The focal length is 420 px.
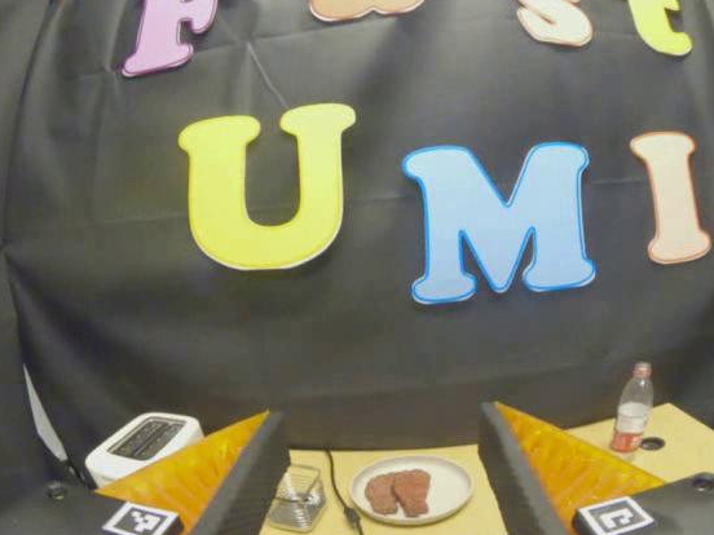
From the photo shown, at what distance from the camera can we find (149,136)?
2.643 ft

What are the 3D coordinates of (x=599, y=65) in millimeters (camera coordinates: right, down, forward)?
(566, -525, 733)

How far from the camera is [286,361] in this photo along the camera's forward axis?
0.834 metres

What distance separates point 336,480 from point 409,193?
679mm

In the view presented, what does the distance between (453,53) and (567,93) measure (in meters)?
0.275

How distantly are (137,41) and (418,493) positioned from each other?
1.304 metres

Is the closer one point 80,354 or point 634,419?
point 634,419

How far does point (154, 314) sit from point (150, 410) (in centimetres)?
28.6

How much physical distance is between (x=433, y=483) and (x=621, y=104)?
1.009 m

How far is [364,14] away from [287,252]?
25.07 inches

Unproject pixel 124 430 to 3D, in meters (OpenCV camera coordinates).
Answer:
(-0.429, 0.353, 0.625)

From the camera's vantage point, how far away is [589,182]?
76.9 centimetres

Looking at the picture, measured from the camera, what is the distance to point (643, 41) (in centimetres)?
70.9

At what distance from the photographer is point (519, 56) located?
29.53 inches

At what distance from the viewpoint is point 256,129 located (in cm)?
80.2

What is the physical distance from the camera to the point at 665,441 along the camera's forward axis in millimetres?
627

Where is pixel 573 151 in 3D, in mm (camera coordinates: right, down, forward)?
(459, -271, 757)

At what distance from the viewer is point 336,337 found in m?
0.825

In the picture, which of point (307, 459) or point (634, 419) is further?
point (307, 459)

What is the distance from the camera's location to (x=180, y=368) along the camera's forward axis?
2.770 feet
